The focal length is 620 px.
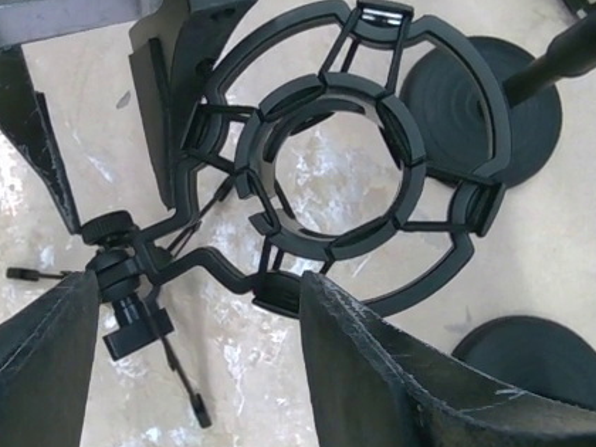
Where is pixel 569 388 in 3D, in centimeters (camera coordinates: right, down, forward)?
(16.9, 10.4, 42.0)

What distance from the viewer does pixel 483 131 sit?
1.420 feet

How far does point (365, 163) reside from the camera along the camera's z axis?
0.435 m

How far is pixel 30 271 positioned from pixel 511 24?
379mm

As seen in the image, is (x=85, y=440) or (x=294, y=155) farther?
(x=294, y=155)

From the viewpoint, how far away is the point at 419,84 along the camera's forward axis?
0.435m

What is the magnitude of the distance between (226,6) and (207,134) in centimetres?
4.4

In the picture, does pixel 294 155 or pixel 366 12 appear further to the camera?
pixel 294 155

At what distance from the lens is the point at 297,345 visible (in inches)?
16.18

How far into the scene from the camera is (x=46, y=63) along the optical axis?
1.336ft

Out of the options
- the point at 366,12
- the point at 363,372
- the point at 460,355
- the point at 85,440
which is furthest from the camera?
the point at 460,355

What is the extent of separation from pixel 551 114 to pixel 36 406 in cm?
42.4

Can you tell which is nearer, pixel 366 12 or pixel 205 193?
pixel 366 12

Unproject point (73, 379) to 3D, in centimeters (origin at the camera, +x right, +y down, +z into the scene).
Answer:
(-4.3, 3.0, 11.3)

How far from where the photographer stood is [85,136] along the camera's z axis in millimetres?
405

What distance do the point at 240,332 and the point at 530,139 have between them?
23.2cm

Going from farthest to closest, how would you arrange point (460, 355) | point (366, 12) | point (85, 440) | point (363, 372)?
point (460, 355) → point (85, 440) → point (366, 12) → point (363, 372)

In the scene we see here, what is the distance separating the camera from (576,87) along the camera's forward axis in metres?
0.468

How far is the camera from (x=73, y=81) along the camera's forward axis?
40.8 centimetres

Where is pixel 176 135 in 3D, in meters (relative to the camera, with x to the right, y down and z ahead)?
(-0.040, -0.029, 0.197)

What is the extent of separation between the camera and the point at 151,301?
0.207 metres

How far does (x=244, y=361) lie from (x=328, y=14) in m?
0.267

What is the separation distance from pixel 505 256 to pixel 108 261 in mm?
318
